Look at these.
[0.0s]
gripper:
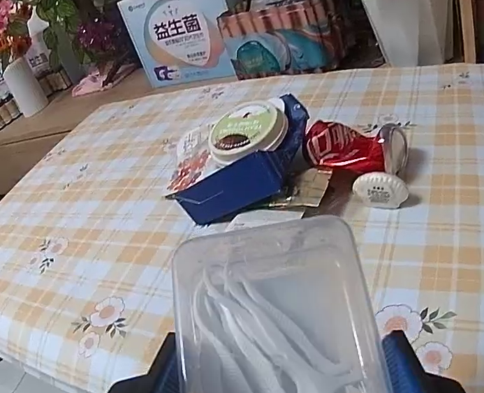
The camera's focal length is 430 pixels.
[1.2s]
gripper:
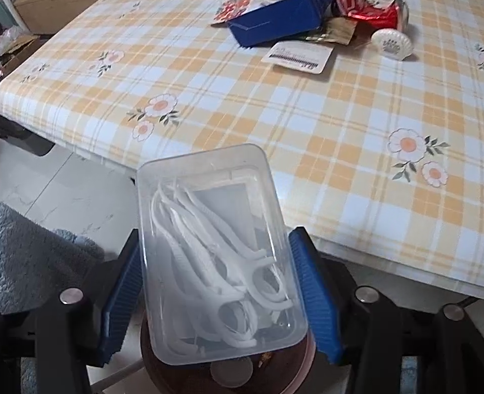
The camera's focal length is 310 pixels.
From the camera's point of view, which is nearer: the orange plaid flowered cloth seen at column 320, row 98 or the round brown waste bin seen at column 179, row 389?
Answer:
the orange plaid flowered cloth
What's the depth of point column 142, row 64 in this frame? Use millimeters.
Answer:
396 millimetres
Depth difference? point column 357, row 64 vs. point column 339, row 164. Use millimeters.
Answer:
61 millimetres
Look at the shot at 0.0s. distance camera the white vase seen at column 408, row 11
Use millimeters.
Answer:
602 millimetres
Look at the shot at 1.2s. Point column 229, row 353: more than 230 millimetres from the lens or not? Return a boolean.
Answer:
false
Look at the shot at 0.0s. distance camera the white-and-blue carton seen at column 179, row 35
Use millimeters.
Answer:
892 millimetres
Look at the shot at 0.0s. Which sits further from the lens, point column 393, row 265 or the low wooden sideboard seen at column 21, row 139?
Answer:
the low wooden sideboard seen at column 21, row 139
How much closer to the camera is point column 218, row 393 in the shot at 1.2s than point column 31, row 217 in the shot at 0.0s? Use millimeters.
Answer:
134 millimetres
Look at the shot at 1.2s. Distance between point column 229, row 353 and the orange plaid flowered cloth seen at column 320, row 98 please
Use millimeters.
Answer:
272 millimetres
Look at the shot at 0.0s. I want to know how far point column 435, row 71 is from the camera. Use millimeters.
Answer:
602 millimetres
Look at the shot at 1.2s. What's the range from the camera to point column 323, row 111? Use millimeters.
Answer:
297 millimetres
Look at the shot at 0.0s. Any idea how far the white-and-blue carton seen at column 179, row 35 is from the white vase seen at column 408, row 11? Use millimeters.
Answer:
493 millimetres
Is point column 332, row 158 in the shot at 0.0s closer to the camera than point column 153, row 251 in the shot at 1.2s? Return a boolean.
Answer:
false
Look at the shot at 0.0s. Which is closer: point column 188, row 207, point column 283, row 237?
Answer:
point column 283, row 237
